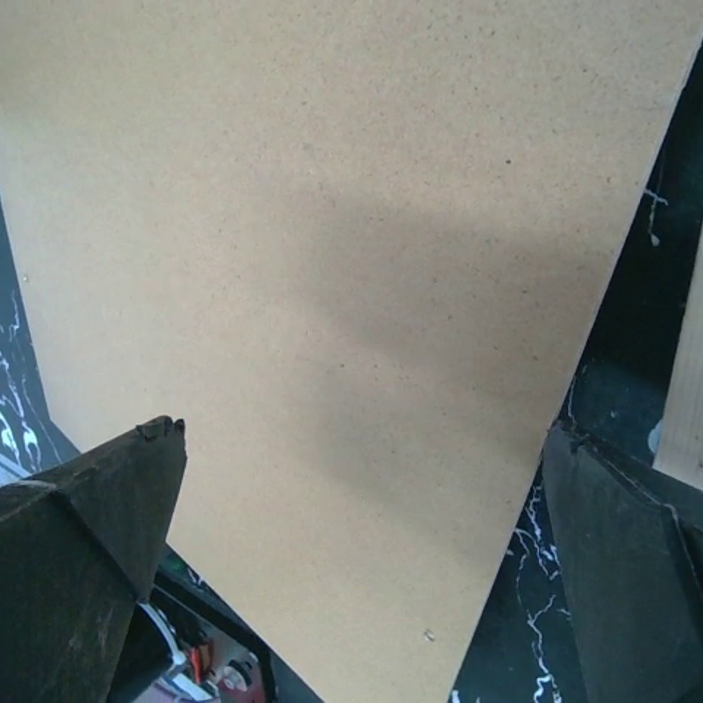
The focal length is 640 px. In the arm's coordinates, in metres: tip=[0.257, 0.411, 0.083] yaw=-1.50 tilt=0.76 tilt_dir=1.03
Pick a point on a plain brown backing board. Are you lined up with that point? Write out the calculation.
Plain brown backing board: pixel (322, 182)
Where the gripper would land, going straight down: (468, 355)
Gap right in the image ≈ -0.053 m
Gap up in the image ≈ 0.044 m
Image right, in the arm's axes = (cos(yaw), sin(yaw)) = (cos(-1.50), sin(-1.50)) = (0.071, -0.997)
Image up, in the arm's axes = (-sin(yaw), cos(yaw)) = (0.997, 0.071)
Move = gap right × image right + gap up × image up = -0.053 × (0.071, -0.997) + 0.044 × (0.997, 0.071) = (0.040, 0.056) m
New position = tip + move = (0.257, 0.411) + (0.040, 0.056) = (0.297, 0.467) m
Distance to move = √(0.040² + 0.056²) = 0.069 m
Lined up (within 0.02 m)? 0.069 ≥ 0.02, so no
